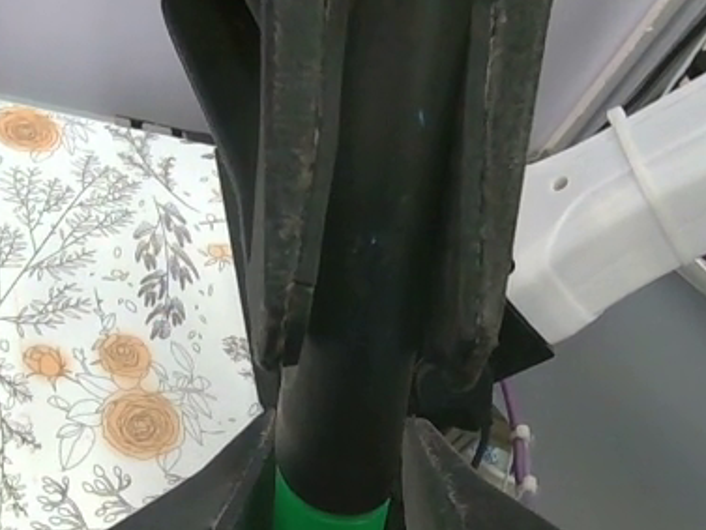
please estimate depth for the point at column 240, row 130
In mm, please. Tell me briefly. Maybe 109mm.
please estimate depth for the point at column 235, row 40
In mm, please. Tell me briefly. Maybe 120mm.
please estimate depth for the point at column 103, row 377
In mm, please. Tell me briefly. Maybe 364mm.
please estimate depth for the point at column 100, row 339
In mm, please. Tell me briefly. Maybe 378mm.
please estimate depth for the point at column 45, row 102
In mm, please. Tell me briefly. Maybe 514mm.
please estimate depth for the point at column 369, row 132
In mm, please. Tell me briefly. Maybe 78mm.
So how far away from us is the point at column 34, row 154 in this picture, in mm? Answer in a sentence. Its depth is about 449mm.
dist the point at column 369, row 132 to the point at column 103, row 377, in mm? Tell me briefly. Around 321mm, point to point.
